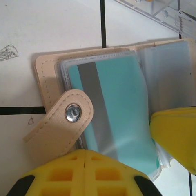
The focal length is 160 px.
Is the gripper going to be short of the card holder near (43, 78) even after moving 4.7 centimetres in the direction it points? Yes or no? No.
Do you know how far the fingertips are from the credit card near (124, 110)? About 3.9 centimetres.
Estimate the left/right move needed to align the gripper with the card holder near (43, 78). 2.4 centimetres left.
